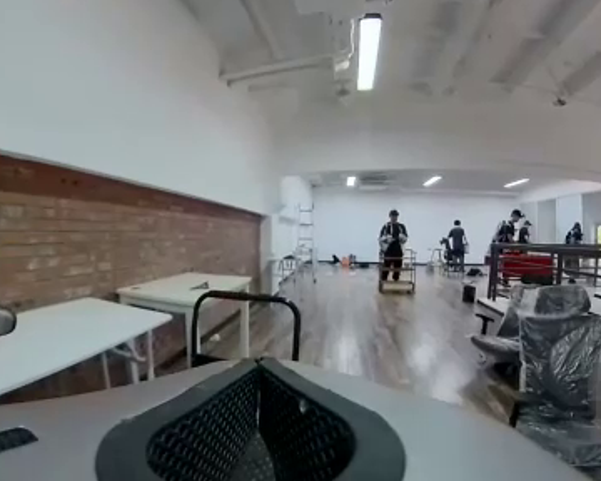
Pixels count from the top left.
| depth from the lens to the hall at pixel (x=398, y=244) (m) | 4.610 |
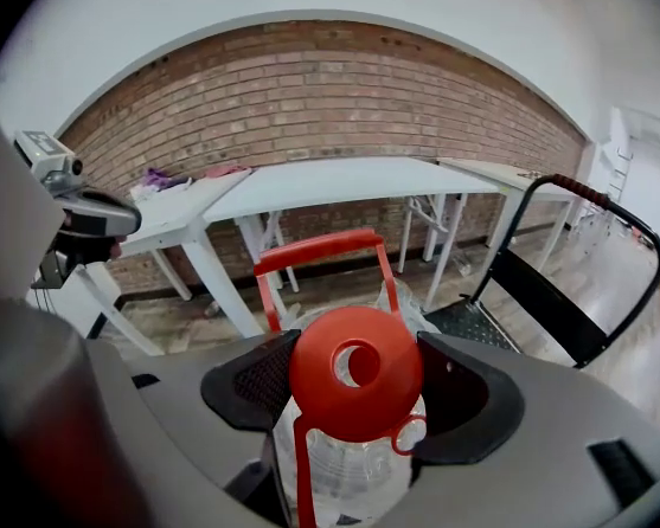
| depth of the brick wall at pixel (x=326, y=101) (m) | 0.635 |
